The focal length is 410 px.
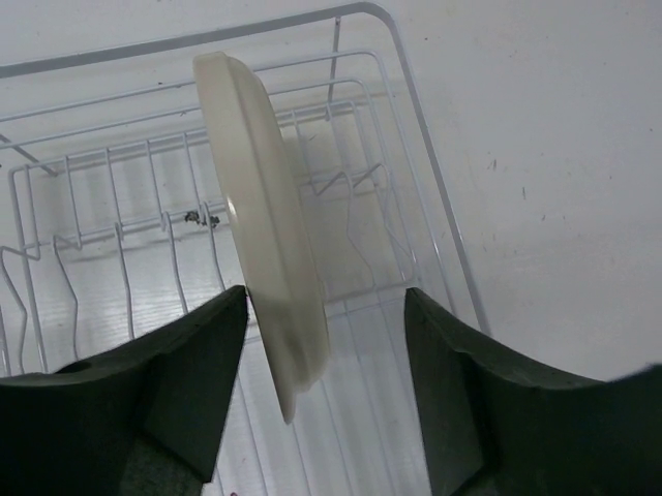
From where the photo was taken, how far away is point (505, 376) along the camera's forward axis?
6.9 centimetres

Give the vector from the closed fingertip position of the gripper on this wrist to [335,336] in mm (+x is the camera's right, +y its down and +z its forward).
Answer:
(2, 56, 185)

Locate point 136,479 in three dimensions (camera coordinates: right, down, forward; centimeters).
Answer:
(-3.8, 4.4, 7.5)

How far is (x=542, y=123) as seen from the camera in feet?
1.246

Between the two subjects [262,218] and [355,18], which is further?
[355,18]

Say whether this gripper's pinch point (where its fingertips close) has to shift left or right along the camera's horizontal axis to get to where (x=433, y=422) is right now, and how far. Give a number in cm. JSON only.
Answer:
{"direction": "right", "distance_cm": 3.0}

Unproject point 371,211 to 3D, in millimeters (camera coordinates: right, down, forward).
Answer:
(27, -29, 352)

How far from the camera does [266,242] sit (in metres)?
0.141

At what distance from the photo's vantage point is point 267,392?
0.322 meters

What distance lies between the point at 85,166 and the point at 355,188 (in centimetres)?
22.6

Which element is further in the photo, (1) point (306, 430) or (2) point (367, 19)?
(2) point (367, 19)

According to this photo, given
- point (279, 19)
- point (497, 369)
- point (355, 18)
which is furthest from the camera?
point (355, 18)

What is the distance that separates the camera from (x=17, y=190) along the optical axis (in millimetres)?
325

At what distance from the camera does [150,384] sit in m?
0.076

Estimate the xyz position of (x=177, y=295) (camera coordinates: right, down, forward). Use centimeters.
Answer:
(-13.1, 4.0, 32.6)

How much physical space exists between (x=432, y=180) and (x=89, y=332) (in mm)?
309

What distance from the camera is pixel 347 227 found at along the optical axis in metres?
0.347

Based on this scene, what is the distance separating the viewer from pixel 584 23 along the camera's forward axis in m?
0.400

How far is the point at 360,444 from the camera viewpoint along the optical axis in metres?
0.323

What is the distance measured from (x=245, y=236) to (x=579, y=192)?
348mm

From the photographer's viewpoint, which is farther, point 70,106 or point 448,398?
point 70,106

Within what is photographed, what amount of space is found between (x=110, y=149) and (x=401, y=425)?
13.04 inches

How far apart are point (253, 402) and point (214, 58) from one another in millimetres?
263

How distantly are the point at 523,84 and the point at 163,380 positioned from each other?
41.0 cm

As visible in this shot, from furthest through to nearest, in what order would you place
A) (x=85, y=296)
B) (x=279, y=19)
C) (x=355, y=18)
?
(x=355, y=18), (x=85, y=296), (x=279, y=19)

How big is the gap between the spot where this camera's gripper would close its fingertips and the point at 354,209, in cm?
20.9

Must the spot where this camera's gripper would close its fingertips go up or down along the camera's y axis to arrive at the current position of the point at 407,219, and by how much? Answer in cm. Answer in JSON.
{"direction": "up", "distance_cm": 4.1}
